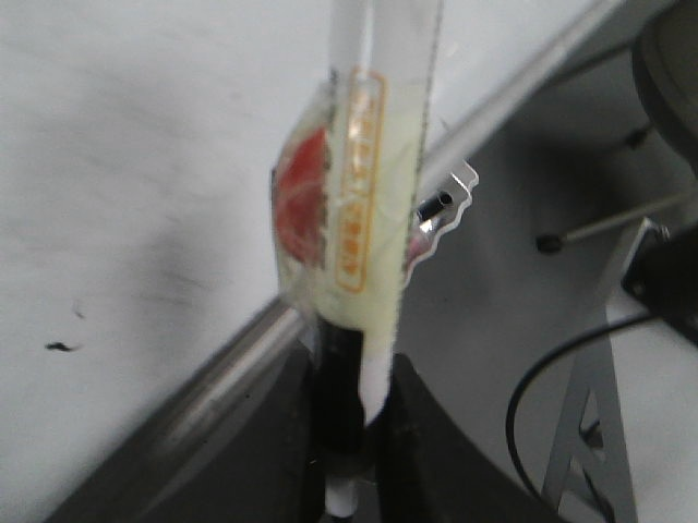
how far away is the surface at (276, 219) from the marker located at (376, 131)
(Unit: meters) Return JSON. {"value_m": 0.036}
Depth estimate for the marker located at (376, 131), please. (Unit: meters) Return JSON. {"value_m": 0.078}
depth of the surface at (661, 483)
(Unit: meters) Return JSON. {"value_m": 0.392}
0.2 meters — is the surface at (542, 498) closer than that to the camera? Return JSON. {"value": false}
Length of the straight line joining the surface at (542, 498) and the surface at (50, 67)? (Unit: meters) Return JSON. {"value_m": 0.517}
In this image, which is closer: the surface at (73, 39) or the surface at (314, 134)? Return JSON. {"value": "surface at (314, 134)"}
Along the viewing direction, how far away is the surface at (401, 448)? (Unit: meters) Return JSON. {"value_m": 0.081}
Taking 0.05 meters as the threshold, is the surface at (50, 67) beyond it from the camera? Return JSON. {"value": true}
